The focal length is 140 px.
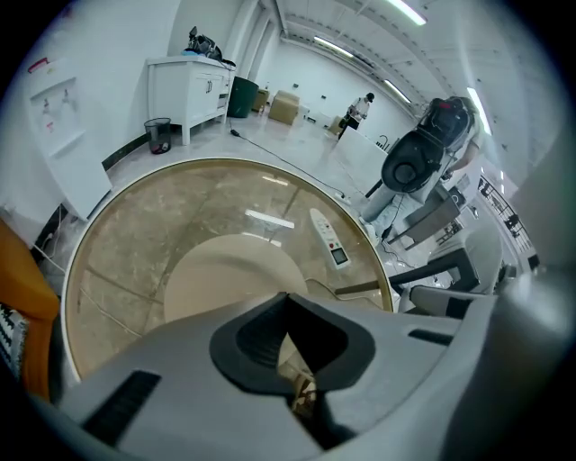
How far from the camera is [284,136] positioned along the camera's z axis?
1.955 metres

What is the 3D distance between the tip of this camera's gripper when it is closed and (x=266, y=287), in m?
0.338

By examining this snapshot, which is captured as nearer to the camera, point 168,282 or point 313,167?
point 168,282

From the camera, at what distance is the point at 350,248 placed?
34.2cm

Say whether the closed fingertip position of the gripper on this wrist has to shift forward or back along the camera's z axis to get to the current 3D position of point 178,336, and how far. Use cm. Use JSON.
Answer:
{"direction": "back", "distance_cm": 6.5}

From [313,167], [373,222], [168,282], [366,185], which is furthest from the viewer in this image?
[366,185]

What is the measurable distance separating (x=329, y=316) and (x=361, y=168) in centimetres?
266.4

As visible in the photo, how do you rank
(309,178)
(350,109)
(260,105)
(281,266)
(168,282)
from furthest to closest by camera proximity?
1. (350,109)
2. (260,105)
3. (309,178)
4. (281,266)
5. (168,282)

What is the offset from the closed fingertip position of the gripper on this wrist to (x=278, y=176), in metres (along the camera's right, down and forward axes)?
(-0.030, -0.203, 0.262)

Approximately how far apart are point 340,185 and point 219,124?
1.817 meters

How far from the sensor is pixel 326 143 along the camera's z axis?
265.6 cm

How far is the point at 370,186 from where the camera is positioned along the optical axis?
2005 millimetres

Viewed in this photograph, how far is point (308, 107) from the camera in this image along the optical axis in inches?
154.08

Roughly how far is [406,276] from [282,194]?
1.496 ft

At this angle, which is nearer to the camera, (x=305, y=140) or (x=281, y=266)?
(x=281, y=266)

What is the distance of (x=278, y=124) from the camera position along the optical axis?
2.312m

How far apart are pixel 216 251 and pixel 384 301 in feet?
1.594

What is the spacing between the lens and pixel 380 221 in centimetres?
95.3

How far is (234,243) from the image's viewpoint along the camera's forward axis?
44.9 cm

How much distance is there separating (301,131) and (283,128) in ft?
1.938

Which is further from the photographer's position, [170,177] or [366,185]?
[366,185]

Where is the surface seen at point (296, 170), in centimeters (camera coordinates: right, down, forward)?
(10.7, -60.2, 134.7)

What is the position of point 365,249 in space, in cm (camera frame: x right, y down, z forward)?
(20.5, 5.6, 31.8)

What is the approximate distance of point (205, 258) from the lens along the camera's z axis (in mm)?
386

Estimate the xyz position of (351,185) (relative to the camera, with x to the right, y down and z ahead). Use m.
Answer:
(0.874, -0.570, 1.676)

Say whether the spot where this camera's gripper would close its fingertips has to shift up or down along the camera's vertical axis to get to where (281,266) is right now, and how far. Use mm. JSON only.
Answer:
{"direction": "down", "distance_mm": 81}
